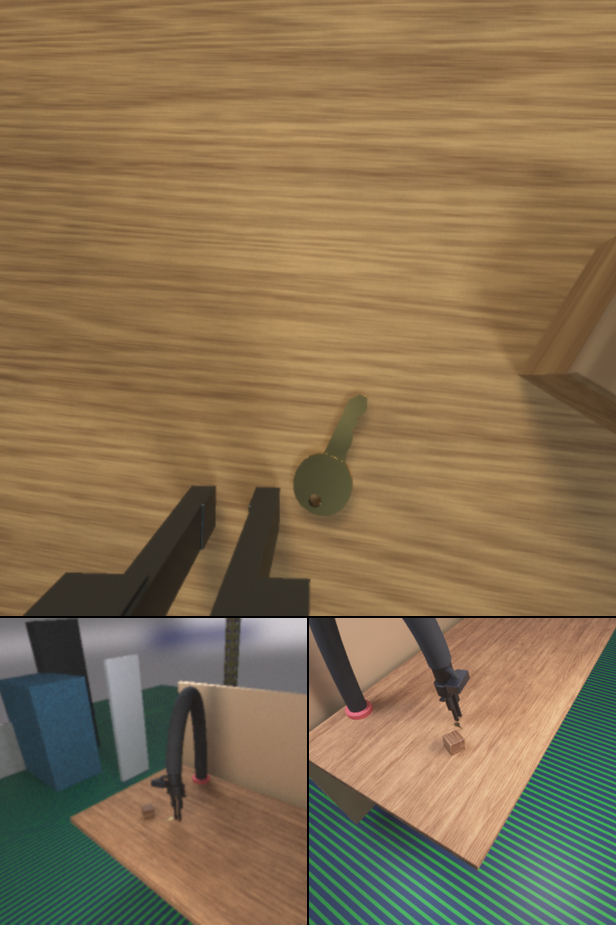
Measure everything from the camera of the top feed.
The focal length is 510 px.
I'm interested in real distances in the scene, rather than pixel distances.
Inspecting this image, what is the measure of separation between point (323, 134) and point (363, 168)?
2.0 centimetres

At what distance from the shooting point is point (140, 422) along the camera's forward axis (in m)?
0.17

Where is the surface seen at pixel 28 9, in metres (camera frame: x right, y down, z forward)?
(-0.111, -0.119, 0.204)

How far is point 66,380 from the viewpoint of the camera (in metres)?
0.18

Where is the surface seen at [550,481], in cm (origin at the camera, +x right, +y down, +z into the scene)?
(7.2, 5.2, 15.0)

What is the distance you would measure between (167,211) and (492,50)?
0.410 feet

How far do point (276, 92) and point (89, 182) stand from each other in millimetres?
76

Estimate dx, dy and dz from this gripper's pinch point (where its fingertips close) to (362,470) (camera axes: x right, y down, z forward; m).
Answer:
(0.040, -0.012, -0.002)

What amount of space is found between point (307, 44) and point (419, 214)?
0.07 meters

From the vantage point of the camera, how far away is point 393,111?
0.569ft

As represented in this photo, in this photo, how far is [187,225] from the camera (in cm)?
18.0

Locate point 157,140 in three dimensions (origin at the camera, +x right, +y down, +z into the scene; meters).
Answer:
(-0.055, -0.061, 0.187)

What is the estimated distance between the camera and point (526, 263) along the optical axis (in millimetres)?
159

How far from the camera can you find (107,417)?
175mm

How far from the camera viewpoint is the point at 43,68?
199mm

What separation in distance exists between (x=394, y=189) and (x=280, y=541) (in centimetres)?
12.0

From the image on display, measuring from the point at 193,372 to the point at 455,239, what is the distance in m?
0.10

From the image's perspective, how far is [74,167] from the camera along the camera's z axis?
0.19 metres

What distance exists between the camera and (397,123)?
0.567 feet
